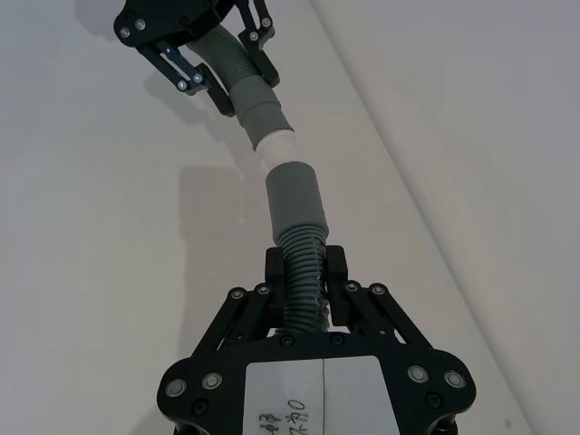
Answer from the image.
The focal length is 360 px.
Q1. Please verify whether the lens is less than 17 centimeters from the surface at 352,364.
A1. yes

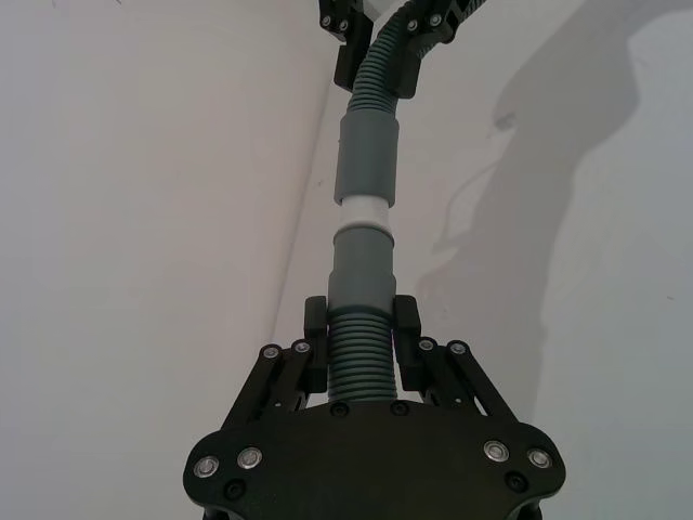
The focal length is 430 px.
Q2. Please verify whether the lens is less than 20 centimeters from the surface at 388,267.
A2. yes

